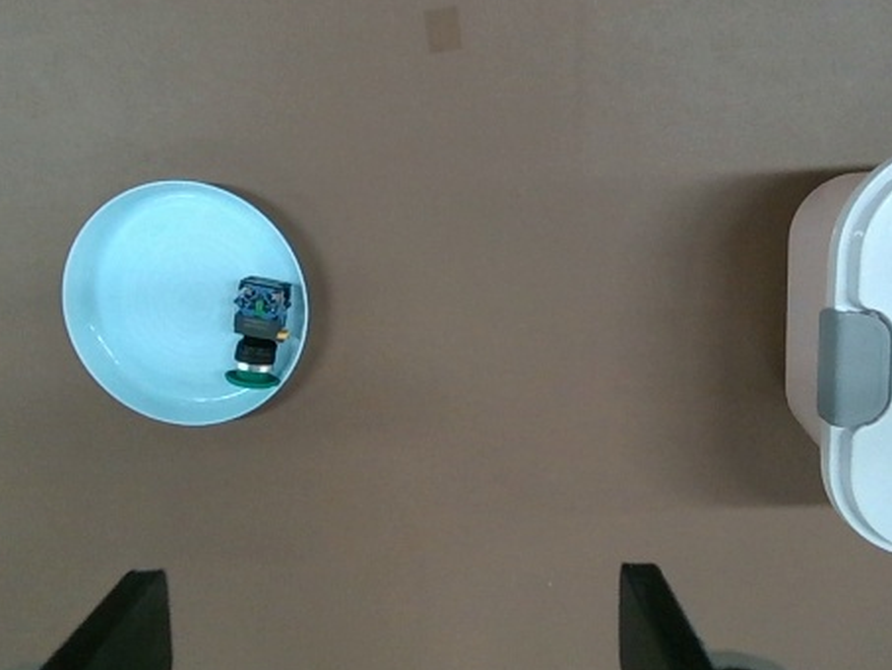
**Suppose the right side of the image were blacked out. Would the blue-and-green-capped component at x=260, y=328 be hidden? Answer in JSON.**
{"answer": "no"}

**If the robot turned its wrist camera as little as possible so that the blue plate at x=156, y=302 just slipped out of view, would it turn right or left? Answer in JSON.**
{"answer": "right"}

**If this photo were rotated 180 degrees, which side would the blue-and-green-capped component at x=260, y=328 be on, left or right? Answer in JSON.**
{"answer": "right"}

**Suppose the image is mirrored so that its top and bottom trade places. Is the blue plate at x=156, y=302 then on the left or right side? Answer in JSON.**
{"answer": "left"}

